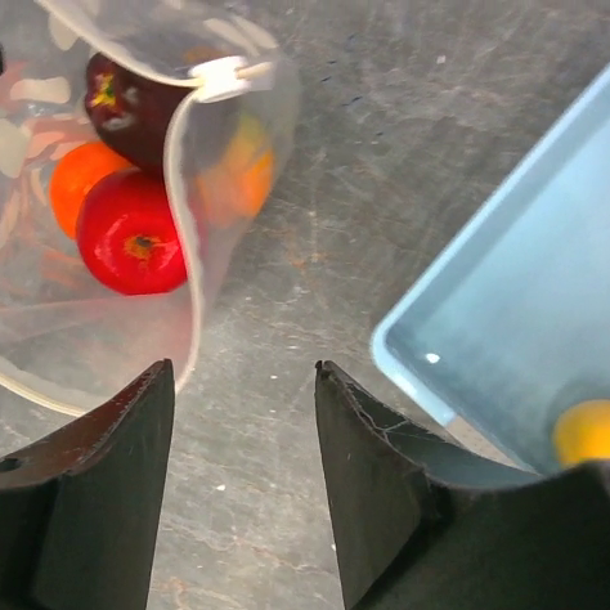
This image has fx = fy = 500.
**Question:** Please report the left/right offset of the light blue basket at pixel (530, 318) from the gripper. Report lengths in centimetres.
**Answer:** right 20 cm

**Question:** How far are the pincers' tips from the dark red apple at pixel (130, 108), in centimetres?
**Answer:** 16 cm

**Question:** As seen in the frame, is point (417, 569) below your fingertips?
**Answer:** yes

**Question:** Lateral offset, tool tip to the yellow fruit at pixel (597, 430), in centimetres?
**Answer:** right 21 cm

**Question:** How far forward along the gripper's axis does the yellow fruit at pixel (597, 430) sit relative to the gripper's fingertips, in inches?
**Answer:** 2 in

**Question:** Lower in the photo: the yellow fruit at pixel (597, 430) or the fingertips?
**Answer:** the yellow fruit at pixel (597, 430)

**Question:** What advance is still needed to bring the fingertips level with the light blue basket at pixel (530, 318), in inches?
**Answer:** 5 in

